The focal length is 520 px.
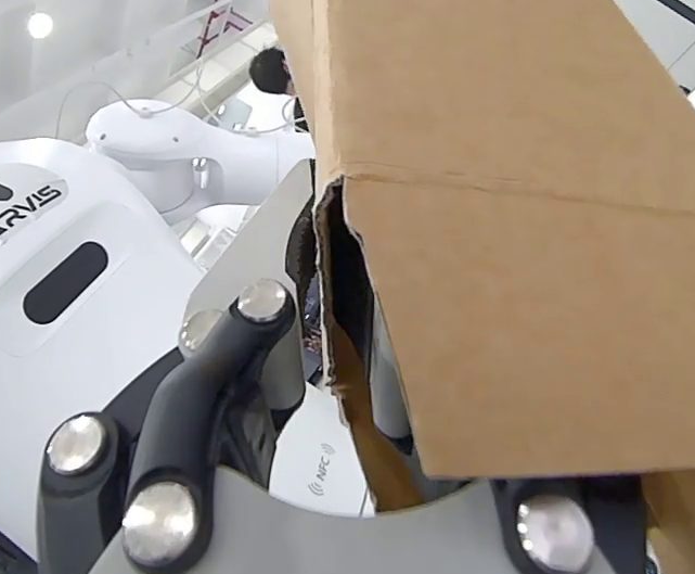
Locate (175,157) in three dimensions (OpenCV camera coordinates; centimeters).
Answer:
(-19.8, -14.0, 56.8)

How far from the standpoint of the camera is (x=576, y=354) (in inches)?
2.87

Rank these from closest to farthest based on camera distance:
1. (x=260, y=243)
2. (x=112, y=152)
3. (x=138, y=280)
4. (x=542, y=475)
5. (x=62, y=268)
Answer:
(x=542, y=475), (x=260, y=243), (x=62, y=268), (x=138, y=280), (x=112, y=152)

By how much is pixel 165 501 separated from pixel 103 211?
0.374m

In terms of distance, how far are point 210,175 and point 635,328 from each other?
0.592 meters

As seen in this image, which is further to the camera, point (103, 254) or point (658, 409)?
point (103, 254)

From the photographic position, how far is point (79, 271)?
36.8 centimetres

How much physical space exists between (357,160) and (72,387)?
32.7 centimetres

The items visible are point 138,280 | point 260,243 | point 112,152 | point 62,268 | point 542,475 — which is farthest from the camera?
point 112,152

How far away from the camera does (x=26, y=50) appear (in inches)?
164.28

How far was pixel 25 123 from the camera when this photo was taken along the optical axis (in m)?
4.638

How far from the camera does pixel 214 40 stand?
247.57 inches

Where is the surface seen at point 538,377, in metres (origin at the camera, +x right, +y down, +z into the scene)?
(0.024, 0.012, 0.071)

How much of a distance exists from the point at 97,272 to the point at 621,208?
0.371m

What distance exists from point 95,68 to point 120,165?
546.8 centimetres

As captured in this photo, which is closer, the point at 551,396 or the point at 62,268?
the point at 551,396

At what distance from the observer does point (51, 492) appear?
2.94 inches

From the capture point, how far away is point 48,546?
0.071 metres

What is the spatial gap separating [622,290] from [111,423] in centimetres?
7.8

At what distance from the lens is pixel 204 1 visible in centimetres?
582.8

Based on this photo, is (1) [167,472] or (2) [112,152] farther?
(2) [112,152]

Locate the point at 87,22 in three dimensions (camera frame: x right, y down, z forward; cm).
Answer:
(-252.4, -245.6, 456.5)

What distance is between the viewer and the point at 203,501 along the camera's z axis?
0.223 feet
